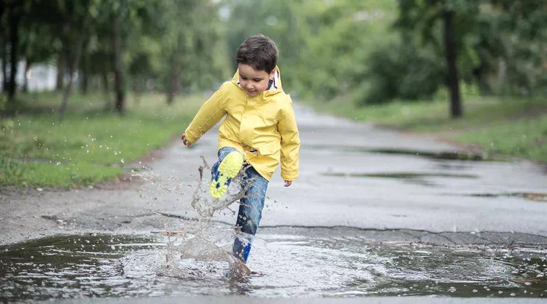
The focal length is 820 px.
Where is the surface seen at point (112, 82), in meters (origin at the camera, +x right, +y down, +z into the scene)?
(-14.07, -6.07, 71.88)

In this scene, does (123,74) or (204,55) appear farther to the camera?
(204,55)

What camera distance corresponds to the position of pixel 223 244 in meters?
7.44

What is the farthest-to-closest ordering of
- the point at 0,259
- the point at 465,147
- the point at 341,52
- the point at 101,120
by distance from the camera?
the point at 341,52, the point at 101,120, the point at 465,147, the point at 0,259

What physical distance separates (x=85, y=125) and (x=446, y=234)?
15.7 meters

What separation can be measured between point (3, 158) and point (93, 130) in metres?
9.48

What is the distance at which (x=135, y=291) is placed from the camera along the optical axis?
5082 mm

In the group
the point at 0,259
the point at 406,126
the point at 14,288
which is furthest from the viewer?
the point at 406,126

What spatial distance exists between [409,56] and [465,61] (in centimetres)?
530

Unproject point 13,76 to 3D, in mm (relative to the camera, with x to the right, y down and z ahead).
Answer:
(-11964, -3448, 37875)

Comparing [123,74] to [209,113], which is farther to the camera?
[123,74]

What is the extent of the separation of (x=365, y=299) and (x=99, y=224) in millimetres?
3511

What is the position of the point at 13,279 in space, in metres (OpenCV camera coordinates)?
(-1.66, 0.82, 5.27)

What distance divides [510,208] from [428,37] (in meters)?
27.4

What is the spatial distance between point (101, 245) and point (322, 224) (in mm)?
2452

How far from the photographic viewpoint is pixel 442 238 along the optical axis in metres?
7.86

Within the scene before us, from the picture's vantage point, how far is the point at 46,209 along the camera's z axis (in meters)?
8.31

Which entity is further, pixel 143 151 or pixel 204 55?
pixel 204 55

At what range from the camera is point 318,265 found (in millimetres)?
6297

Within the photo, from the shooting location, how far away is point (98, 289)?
5113mm

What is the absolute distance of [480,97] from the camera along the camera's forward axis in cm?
4766

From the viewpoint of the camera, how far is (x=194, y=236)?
604 cm

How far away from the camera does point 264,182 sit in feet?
19.1
